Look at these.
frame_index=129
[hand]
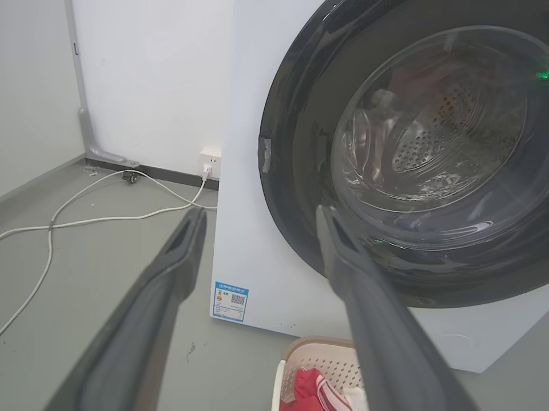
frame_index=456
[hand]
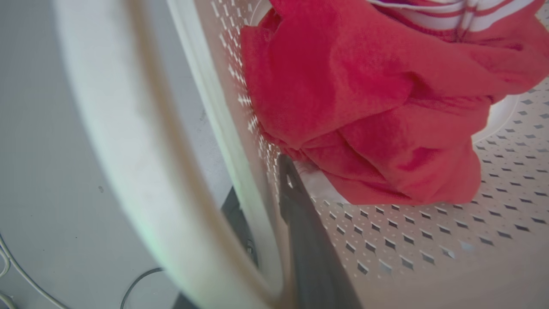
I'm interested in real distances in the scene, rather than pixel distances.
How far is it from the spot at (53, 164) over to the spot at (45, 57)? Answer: 20.1 centimeters
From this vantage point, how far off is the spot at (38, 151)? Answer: 38.4 centimeters
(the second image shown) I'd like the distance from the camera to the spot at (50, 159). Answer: 39.0 centimeters
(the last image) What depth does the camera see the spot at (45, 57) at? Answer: 36.0 centimeters
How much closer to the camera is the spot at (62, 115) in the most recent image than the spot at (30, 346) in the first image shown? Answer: 16.6 centimeters
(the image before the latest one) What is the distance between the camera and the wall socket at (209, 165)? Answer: 112.0 centimeters
